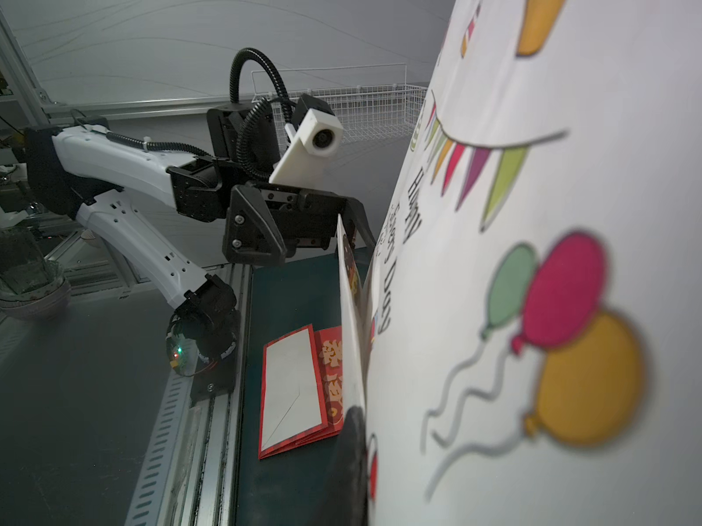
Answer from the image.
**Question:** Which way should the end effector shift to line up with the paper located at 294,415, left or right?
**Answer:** left

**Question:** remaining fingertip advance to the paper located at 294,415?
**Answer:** About 24.6cm.

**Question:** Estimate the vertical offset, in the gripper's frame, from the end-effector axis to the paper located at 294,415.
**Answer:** Down 32.6cm.

